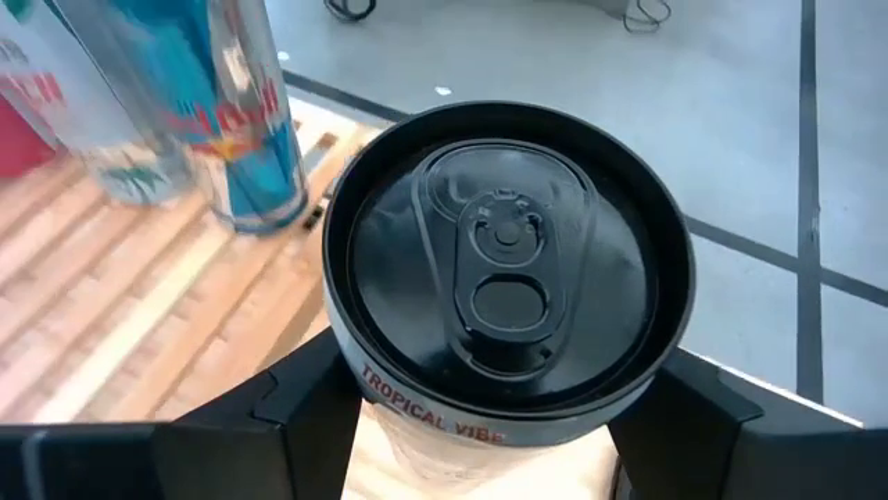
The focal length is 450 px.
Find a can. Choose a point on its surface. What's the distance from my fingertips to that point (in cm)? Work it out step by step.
Where the fingertips would meet: at (482, 329), depth ≈ 10.9 cm
Can: at (509, 256), depth ≈ 7.4 cm
Forward = object depth - fingertip depth = 7.4 - 10.9 = -3.5 cm
Right of the fingertips ≈ 0.1 cm
Down from the fingertips ≈ -1.8 cm
Straight-line distance = √(forward² + right² + down²) = √((-3.5)² + 0.1² + (-1.8)²) = 3.9 cm
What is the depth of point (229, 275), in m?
0.241
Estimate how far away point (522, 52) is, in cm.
215.1
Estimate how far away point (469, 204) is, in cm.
7.8
